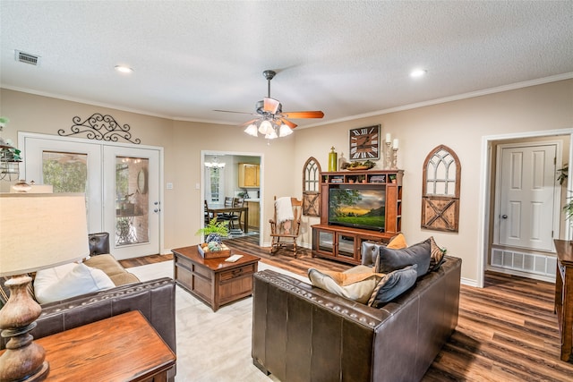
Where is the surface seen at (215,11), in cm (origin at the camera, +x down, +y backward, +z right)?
(-134, -193, -53)

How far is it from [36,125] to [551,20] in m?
5.97

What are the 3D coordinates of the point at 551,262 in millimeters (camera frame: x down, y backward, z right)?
(1053, -3816, 3888)

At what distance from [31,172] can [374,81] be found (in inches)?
195

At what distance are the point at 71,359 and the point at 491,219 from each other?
213 inches

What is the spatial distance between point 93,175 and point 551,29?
19.3 feet

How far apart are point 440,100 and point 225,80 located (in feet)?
10.2

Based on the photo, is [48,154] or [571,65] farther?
[48,154]

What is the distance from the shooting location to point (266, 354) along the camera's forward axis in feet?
5.99

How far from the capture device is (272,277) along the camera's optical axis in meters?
1.82

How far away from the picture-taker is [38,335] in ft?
4.13

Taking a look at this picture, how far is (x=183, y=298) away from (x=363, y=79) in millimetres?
3445

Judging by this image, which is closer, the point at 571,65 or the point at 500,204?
the point at 571,65

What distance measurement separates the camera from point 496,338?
238cm

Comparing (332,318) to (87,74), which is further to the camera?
(87,74)

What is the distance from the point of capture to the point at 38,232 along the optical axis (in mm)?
869

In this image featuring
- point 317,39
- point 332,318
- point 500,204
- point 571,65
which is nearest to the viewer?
point 332,318

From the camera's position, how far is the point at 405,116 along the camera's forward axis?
4.28m

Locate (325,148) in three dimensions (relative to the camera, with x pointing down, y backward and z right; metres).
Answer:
(-0.88, -5.42, 0.81)

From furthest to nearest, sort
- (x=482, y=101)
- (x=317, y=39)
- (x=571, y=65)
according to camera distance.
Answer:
1. (x=482, y=101)
2. (x=571, y=65)
3. (x=317, y=39)

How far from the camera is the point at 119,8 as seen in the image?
1914 mm

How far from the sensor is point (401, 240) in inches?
96.2

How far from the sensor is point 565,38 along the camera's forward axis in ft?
7.35
